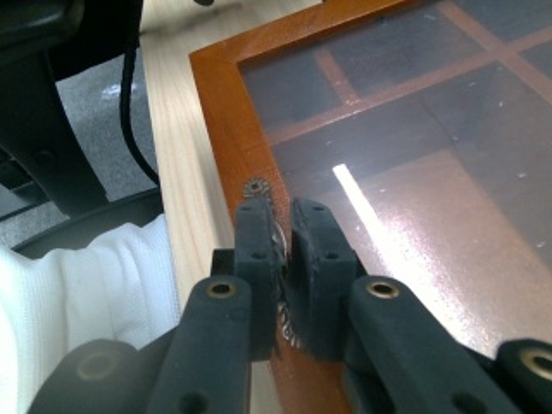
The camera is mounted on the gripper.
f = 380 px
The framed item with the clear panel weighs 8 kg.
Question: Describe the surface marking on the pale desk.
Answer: Wood grain

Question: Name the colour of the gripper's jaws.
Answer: Black

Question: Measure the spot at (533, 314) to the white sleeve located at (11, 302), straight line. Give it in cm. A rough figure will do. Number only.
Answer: 29

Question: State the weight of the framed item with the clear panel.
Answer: 8 kg

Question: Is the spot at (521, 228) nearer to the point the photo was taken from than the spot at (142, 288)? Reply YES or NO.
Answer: YES

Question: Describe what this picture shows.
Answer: A black gripper is closing around an ornate metal piece on the edge of a reddish-brown wooden frame with a shiny clear panel, which rests on a light wooden desk.

